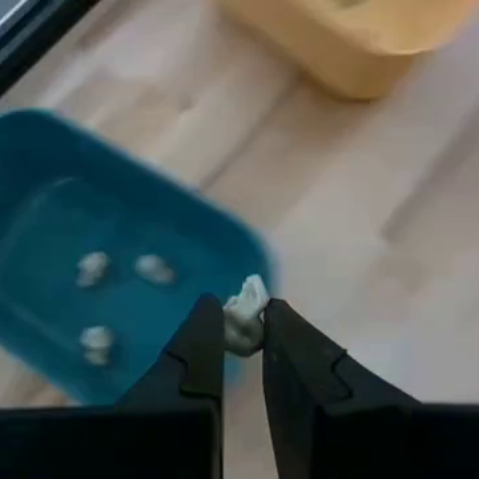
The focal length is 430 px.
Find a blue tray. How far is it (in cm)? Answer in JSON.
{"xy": [73, 201], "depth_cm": 24.4}
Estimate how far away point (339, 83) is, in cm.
24.0
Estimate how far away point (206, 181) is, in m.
0.249
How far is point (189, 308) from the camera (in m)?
0.229
